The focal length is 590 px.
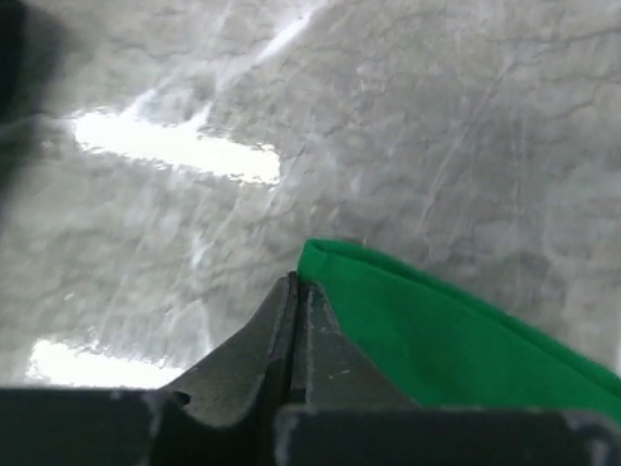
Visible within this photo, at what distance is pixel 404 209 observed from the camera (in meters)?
0.168

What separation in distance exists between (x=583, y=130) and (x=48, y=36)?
15.5cm

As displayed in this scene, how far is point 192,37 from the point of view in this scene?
0.164 meters

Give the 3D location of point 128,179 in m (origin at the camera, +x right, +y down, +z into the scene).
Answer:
(-0.052, -0.015, 0.169)

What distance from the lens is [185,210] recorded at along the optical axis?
6.67 inches

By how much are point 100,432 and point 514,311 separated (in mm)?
155

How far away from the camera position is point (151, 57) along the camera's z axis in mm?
165

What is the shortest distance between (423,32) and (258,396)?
0.122 metres

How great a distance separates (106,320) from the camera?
0.173 meters

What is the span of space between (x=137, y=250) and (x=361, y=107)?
0.251 feet

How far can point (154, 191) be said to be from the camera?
0.169 meters

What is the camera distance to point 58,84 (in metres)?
0.166

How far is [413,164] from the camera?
16.6cm

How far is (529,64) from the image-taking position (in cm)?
16.2

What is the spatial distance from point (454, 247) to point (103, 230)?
0.335 ft

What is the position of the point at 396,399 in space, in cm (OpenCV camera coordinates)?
(1.2, 2.3, 8.1)

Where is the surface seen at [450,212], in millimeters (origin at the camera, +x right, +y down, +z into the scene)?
(41, -6, 167)

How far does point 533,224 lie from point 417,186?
3.6 cm
